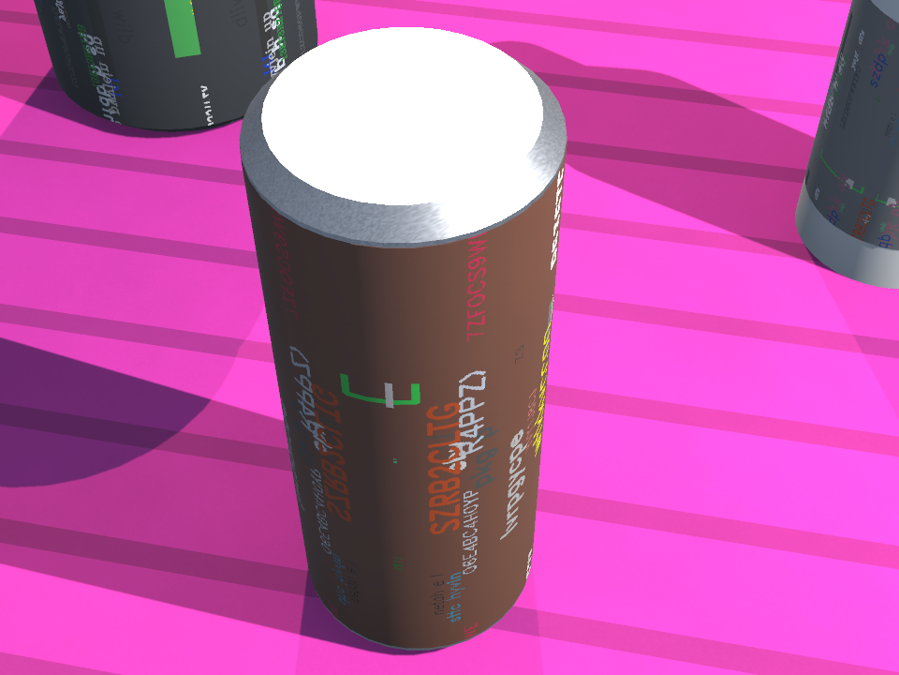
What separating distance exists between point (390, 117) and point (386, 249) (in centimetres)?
2.5

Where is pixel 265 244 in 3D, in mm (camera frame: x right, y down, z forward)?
(-30, -15, 206)

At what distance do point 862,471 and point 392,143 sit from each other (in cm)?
17.8

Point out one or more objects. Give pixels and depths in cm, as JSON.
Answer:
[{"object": "can", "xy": [410, 319], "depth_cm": 20.1}]

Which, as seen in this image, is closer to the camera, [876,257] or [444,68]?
[444,68]

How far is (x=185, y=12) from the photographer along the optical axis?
37.0 centimetres

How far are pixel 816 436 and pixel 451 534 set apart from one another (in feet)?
0.401

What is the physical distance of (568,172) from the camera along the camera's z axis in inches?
15.55

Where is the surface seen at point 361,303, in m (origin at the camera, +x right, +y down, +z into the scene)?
(-0.014, -0.005, 0.199)

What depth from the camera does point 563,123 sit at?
20.6 cm

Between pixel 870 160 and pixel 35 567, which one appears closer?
pixel 35 567

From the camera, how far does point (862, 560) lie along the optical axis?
302mm

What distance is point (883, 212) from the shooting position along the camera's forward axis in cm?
34.3

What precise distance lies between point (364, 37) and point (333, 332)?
0.051 m

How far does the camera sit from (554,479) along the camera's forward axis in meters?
0.318

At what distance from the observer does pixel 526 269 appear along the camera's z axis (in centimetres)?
20.5

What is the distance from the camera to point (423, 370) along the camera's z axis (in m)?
0.211

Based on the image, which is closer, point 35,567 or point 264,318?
point 35,567
